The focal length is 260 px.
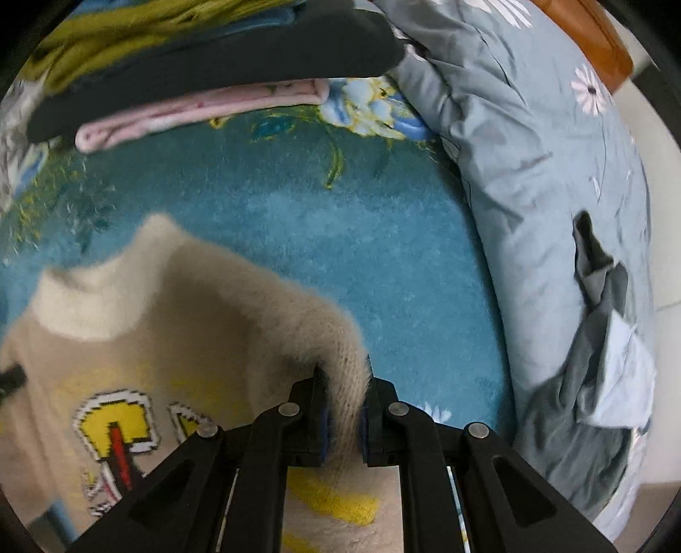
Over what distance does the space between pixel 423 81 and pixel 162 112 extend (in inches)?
12.29

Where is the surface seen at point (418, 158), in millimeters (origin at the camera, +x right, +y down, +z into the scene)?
(89, -149, 258)

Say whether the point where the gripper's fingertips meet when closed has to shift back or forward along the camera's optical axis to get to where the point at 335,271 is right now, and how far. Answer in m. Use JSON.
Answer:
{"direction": "forward", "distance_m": 0.074}

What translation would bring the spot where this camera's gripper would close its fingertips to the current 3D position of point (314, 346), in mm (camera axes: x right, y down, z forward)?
(-10, -15, -30)

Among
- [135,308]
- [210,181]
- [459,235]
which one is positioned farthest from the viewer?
[459,235]

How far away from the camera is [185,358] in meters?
0.14

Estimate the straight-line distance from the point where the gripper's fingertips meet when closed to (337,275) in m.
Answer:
0.09

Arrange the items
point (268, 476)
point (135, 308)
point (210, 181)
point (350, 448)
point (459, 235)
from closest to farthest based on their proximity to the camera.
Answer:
point (268, 476)
point (350, 448)
point (135, 308)
point (210, 181)
point (459, 235)

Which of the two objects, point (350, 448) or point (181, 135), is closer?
point (350, 448)

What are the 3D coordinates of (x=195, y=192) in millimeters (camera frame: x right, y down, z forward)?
(-124, -86, 190)

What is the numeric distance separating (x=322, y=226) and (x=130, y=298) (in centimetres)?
15.6

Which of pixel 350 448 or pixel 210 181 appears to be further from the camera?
pixel 210 181

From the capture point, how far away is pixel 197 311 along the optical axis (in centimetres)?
13.9

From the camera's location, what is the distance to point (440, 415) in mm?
193

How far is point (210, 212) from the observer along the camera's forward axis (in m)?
0.19

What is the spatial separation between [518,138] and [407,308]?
22.4 centimetres

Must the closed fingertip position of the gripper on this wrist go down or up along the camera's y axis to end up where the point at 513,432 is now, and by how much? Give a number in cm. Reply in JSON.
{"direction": "down", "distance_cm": 11.3}

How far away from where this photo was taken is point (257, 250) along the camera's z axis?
7.57 inches

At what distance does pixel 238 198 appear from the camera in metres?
0.20

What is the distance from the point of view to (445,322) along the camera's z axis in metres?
0.21

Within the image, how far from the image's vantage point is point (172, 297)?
138 mm

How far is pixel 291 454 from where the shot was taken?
2.45 inches

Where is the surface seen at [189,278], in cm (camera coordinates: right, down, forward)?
(-9.0, -0.8, 14.0)

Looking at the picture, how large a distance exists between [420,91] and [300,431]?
0.37 metres

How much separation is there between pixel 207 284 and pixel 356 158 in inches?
7.39

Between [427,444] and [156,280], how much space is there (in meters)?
0.17
